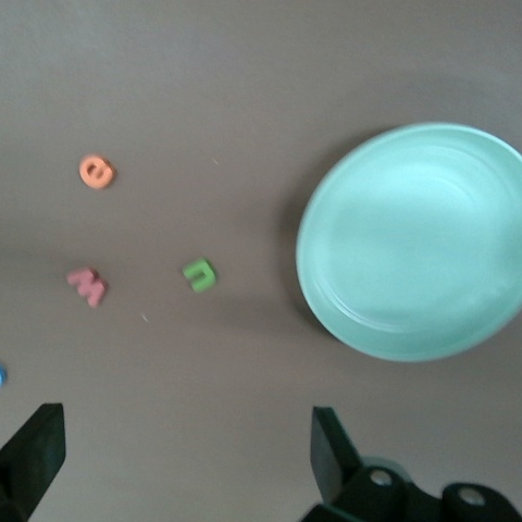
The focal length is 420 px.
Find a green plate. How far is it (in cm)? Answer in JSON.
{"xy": [423, 247], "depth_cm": 35.9}
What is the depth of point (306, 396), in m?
0.418
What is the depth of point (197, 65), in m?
0.328
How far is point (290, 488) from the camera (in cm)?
45.6
